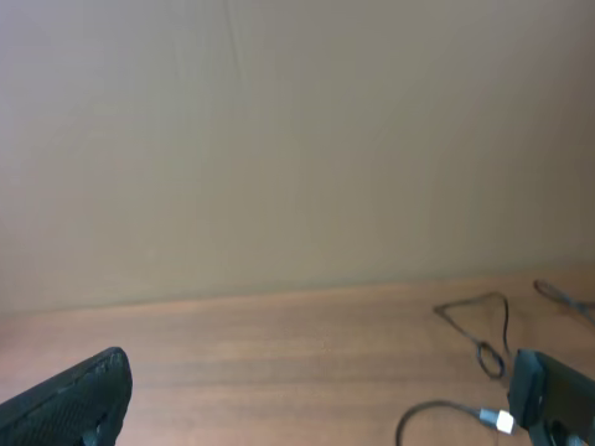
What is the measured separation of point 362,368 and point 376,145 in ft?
1.053

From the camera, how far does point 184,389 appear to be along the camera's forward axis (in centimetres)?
51.0

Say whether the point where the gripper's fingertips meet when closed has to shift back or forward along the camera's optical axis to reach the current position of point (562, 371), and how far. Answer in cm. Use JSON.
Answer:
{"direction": "back", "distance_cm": 1.8}

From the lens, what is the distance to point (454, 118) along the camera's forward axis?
564 millimetres

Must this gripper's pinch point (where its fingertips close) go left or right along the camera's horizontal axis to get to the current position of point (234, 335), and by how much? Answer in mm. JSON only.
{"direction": "left", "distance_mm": 99}

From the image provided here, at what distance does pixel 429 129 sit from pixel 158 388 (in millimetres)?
512

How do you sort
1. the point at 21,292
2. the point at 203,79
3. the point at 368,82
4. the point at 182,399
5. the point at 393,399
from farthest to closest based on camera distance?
the point at 21,292, the point at 203,79, the point at 368,82, the point at 182,399, the point at 393,399

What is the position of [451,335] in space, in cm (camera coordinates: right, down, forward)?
(19.5, 14.1, 49.2)

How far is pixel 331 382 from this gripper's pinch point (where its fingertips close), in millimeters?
399

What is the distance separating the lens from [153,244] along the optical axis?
0.750m

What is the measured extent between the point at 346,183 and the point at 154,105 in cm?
33.1

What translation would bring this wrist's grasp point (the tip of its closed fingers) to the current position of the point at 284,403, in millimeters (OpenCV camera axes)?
(-20, 166, 353)

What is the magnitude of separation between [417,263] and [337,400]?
295mm

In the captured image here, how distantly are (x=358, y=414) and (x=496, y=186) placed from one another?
0.387 m

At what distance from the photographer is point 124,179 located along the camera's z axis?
2.350 feet

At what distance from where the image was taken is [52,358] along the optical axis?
25.82 inches

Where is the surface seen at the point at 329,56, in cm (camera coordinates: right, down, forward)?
(4.6, -24.0, 57.4)

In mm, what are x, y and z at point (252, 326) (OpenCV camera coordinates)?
(-68, 158, 622)

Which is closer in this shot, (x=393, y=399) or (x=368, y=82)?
(x=393, y=399)

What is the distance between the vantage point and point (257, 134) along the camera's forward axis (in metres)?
0.637

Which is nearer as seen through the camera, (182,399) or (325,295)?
(182,399)

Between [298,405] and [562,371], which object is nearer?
[562,371]

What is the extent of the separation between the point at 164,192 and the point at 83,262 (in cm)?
23.7

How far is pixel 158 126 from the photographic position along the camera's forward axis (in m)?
0.669

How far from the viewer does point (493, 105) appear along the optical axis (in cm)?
54.6

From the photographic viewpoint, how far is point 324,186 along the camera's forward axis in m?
0.642

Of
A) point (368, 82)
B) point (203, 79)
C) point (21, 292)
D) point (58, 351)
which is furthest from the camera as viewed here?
point (21, 292)
